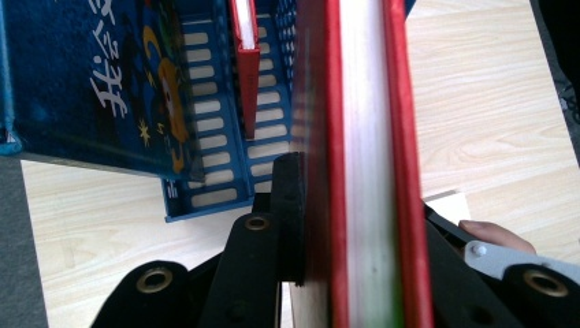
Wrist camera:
<question>Compute the depth of the blue book seen at column 103, row 82 in camera coordinates.</question>
<answer>From the viewpoint of this photo, the blue book seen at column 103, row 82 is 14.6 cm away.</answer>
<question>Distance of point column 54, row 284 from the lens?</question>
<answer>The camera sees point column 54, row 284 at a depth of 33.9 cm.</answer>
<question>the depth at the thin red book seen at column 244, row 62?</question>
<answer>As far as I can tell, the thin red book seen at column 244, row 62 is 16.3 cm from the camera.</answer>
<question>How far off is point column 417, row 58 from whoever took this picture?</question>
<answer>Seen from the camera, point column 417, row 58 lies at a depth of 46.0 cm.</answer>
<question>Please identify which of point column 190, row 253 and point column 484, row 110 is nearest the camera.</question>
<answer>Between point column 190, row 253 and point column 484, row 110, the lens is nearest to point column 190, row 253.</answer>
<question>For this image, is the camera closer to point column 490, row 34 or not, when compared with point column 34, row 86? Yes or no?</question>
<answer>no</answer>
